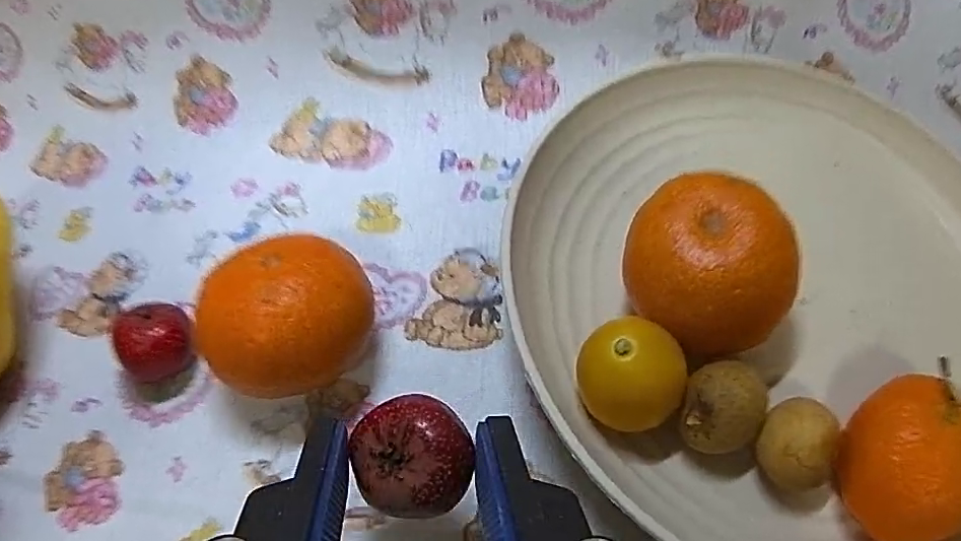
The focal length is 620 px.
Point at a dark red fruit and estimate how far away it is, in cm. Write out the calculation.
Position in the image: (408, 448)
Endpoints: (412, 394), (412, 518)
Apparent span = 518 - 394 = 124 px
Actual span ~ 2.5 cm
Distance from the camera = focal length * actual span / apparent span = 620 * 2.5 / 124 = 12.5 cm
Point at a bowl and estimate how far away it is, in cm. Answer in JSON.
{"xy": [915, 269], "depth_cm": 16.4}
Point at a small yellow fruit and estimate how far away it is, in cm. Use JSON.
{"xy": [633, 365], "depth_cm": 13.6}
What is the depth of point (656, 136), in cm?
20.7
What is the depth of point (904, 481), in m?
0.104
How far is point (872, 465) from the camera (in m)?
0.114
